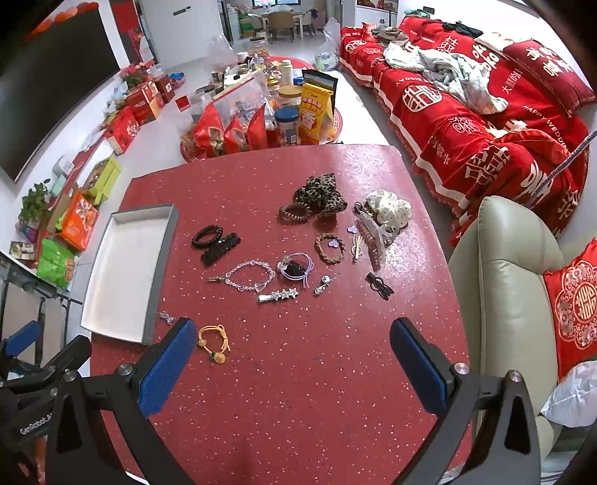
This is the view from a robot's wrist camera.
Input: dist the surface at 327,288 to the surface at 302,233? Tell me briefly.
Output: The distance is about 11.3 cm.
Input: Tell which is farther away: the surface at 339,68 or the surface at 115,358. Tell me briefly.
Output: I'd go with the surface at 339,68.
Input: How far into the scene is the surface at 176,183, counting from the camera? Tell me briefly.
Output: The camera is 50.8 cm from the surface at 176,183.
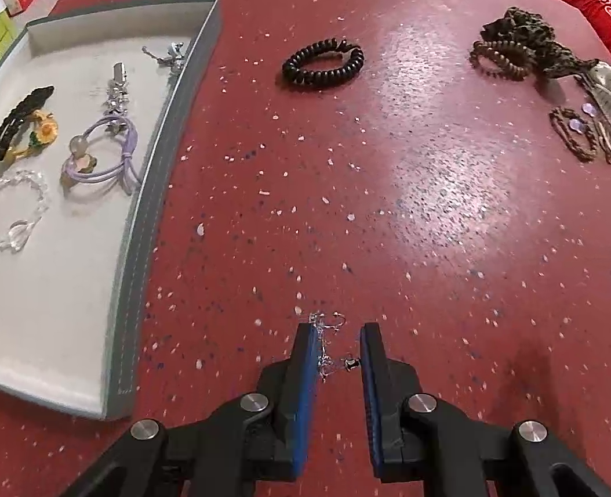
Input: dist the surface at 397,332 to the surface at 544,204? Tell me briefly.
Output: The distance is about 14.9 cm.
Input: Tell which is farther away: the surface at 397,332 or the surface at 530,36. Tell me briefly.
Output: I'd go with the surface at 530,36.
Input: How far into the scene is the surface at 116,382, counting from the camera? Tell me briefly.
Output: The camera is 13.8 cm from the surface at 116,382.
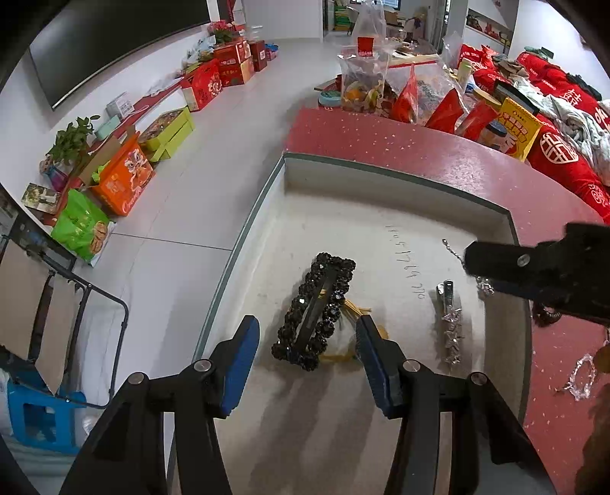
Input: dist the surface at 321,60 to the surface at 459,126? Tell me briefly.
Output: The distance is about 251.5 cm.
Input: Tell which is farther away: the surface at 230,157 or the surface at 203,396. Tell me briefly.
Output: I'd go with the surface at 230,157.
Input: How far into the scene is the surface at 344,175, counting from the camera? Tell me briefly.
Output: The camera is 17.8 cm from the surface at 344,175.
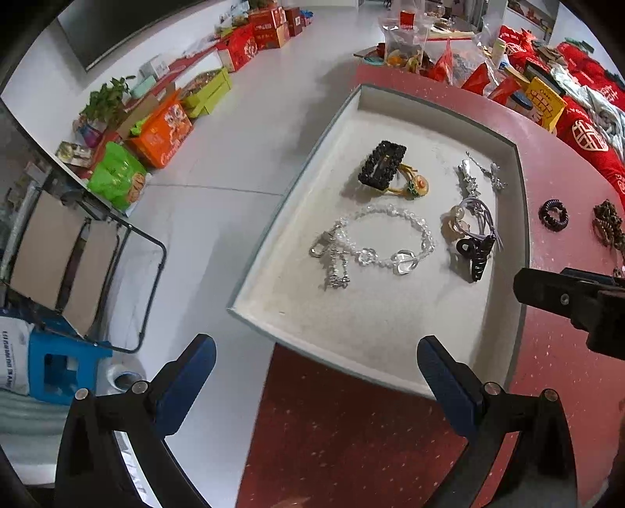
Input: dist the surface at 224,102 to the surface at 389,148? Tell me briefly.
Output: The distance is about 149.1 cm.
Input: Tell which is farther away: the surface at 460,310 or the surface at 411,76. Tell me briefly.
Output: I'd go with the surface at 411,76.
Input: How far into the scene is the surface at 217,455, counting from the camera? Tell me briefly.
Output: The camera is 58.7 cm from the surface at 217,455.
